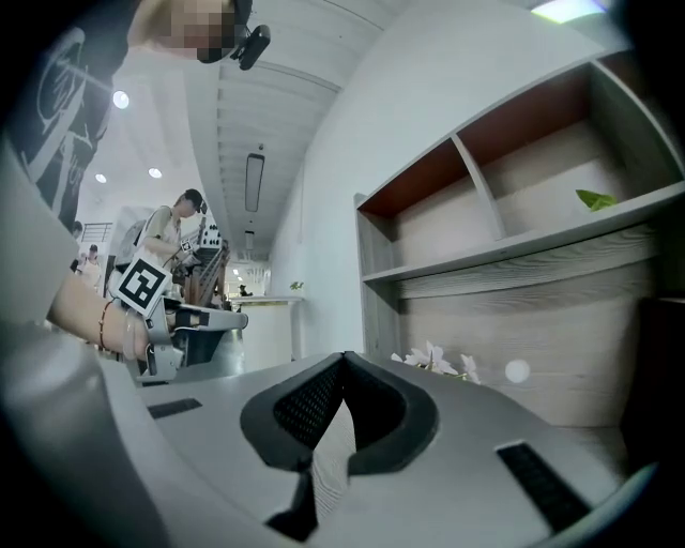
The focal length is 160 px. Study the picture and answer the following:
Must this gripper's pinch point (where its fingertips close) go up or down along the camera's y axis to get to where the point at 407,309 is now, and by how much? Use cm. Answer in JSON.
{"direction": "down", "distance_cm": 5.2}

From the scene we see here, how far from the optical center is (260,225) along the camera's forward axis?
3.453 metres

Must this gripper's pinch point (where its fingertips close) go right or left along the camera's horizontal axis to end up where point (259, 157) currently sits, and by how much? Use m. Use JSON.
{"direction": "left", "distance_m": 0.915}

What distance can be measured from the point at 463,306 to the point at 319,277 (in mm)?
868

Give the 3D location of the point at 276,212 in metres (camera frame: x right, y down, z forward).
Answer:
(-1.369, -1.251, 3.071)

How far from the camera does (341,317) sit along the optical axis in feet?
2.573

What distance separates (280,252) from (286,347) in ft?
6.493

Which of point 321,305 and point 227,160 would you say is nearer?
point 321,305

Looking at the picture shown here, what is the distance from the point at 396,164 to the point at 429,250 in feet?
1.175

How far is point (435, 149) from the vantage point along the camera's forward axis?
0.789ft

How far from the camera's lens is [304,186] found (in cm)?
160.8

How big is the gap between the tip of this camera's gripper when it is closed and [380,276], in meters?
0.277

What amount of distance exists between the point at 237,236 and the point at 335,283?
419.2cm

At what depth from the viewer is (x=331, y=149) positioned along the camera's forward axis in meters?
1.049

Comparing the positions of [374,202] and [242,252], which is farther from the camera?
[242,252]

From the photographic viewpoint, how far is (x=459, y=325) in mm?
312

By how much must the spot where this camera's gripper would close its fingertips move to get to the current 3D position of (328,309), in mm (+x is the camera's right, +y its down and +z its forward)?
(-82, 158, 813)

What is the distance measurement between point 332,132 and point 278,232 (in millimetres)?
2333

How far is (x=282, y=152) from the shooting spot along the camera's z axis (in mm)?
1758

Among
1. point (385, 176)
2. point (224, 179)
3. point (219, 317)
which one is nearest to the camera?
point (219, 317)

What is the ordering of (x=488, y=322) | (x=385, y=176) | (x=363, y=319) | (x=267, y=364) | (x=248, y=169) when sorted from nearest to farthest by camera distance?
(x=488, y=322) → (x=363, y=319) → (x=385, y=176) → (x=267, y=364) → (x=248, y=169)

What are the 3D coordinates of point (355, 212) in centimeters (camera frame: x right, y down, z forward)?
(3.6, -17.9, 45.7)

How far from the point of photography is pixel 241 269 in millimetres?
3985

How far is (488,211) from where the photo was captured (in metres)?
0.171

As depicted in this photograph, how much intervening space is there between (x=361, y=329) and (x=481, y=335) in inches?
17.38

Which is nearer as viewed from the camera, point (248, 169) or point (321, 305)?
point (321, 305)

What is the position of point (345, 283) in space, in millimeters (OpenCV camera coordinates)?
(8, 47, 776)
